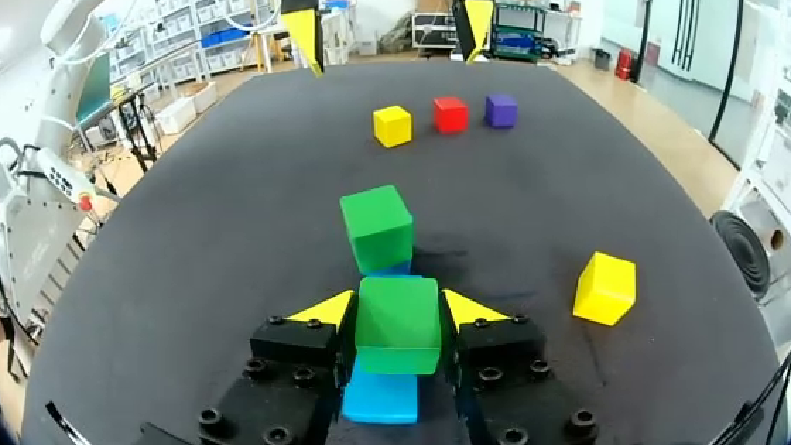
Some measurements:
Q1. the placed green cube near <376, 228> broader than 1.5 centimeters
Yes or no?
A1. Yes.

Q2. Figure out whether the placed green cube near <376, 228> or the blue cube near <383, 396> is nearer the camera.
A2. The blue cube.

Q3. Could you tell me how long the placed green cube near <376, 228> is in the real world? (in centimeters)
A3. 4.2 centimeters.

